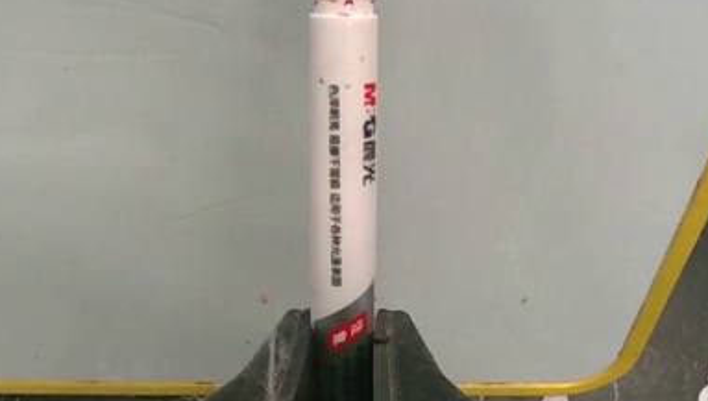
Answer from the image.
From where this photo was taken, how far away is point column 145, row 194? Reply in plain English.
18.0cm, roughly.
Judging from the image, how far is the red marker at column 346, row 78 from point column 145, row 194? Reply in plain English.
Approximately 8.0cm.
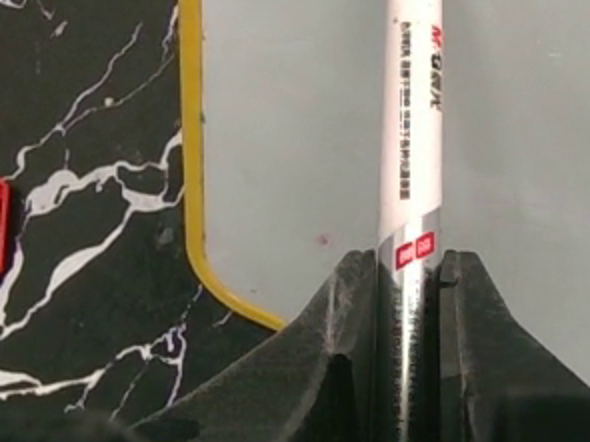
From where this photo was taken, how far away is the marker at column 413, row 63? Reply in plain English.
13.9cm, roughly.
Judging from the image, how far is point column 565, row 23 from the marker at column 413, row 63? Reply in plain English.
Approximately 4.4cm.
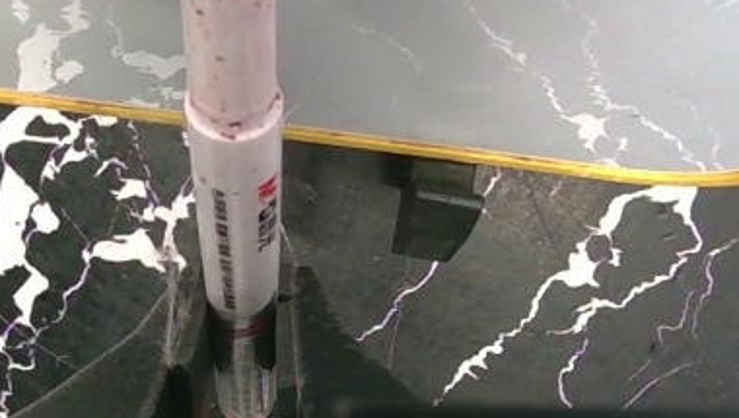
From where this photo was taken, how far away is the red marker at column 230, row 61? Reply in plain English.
8.1cm, roughly.
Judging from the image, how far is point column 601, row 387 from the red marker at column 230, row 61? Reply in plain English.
Approximately 16.8cm.
